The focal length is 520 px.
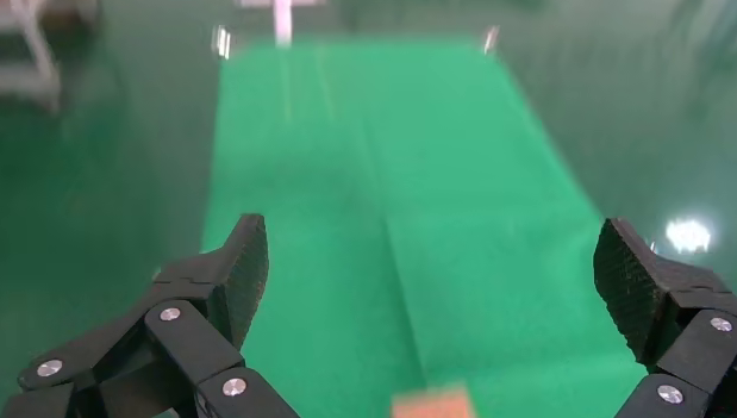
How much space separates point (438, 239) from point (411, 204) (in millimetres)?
73

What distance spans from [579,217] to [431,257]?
0.728 ft

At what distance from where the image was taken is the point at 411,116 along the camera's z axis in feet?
2.859

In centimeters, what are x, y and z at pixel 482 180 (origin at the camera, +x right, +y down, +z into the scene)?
(17.1, -4.3, 76.5)

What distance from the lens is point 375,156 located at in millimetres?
805

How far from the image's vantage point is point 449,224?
711 mm

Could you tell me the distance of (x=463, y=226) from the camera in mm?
708

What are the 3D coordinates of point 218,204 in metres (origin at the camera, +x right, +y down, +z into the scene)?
(-0.214, -0.007, 0.763)

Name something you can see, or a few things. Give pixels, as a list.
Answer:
- box (437, 413)

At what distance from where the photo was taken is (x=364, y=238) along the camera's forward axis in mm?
702

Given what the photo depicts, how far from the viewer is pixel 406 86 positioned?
0.926m

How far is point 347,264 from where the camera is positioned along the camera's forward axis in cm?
67.4

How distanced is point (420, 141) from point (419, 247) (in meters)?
0.212

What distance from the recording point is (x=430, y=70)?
3.132 ft

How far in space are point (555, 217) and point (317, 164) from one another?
1.174 feet
